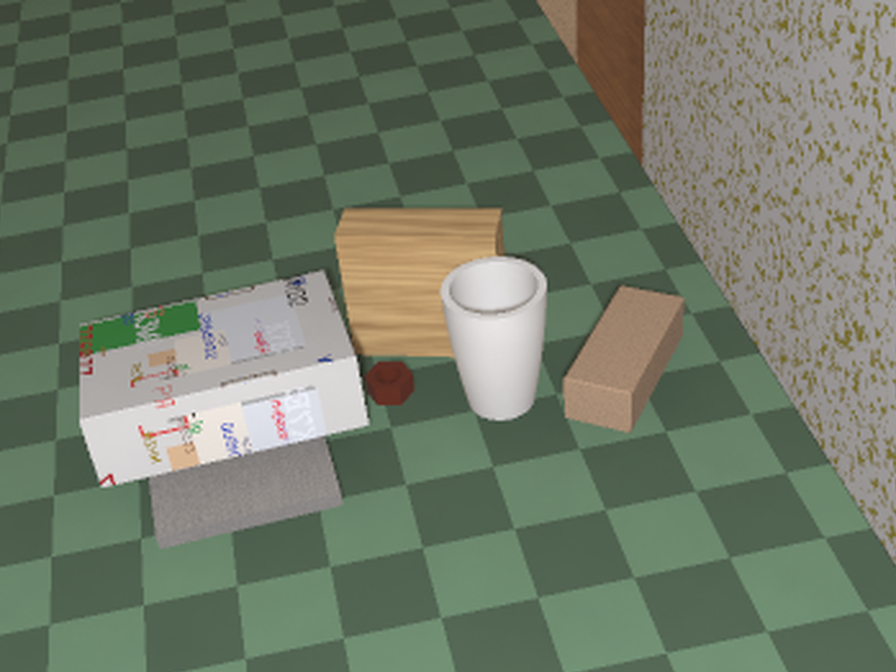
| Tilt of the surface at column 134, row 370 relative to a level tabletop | 8° |
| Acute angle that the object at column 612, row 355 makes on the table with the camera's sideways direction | 65° |
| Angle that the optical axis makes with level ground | 37° |
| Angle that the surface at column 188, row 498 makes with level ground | 0° |
